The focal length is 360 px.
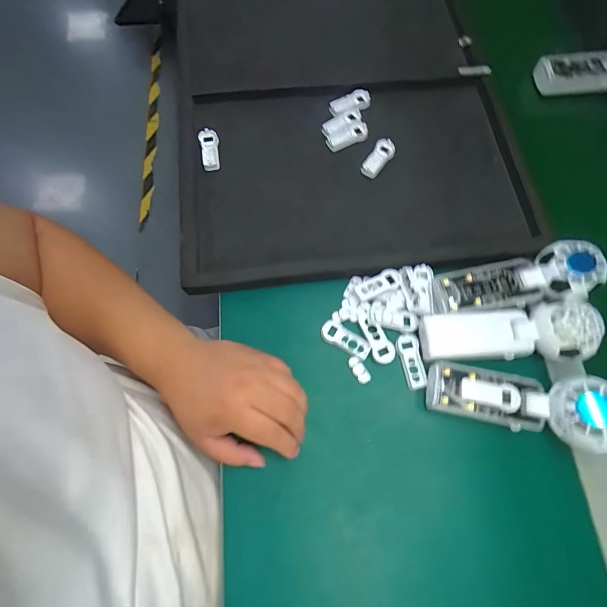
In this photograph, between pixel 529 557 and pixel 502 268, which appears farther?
pixel 502 268

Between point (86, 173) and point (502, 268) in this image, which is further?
point (86, 173)

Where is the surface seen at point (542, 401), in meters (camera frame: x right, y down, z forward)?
(0.232, 0.095, 0.347)

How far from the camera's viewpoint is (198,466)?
0.360 metres

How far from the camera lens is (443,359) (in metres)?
0.364

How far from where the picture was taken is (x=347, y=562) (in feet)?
1.072

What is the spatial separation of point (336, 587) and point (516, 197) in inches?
17.86

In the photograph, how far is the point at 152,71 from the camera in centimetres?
166.2

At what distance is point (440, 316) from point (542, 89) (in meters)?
0.387

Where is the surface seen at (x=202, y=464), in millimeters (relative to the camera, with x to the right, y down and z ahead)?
(-103, 164, 364)

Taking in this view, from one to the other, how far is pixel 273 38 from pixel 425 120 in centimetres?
60.3

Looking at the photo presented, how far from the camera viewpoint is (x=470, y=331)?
0.368 metres

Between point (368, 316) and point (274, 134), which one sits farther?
point (274, 134)

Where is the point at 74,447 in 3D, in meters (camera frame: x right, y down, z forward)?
(-0.158, 0.099, 0.246)

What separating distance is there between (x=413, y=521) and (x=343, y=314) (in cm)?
21.0

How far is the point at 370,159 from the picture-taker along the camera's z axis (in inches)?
17.54

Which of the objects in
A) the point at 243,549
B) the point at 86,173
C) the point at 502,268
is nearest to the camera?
the point at 243,549

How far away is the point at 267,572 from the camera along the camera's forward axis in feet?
1.093

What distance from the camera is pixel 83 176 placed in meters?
1.555

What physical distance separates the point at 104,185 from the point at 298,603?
1714 millimetres

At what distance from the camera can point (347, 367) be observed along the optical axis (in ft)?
1.246

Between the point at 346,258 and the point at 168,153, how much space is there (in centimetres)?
122.2

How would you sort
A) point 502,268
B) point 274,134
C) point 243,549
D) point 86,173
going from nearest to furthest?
point 243,549, point 502,268, point 274,134, point 86,173
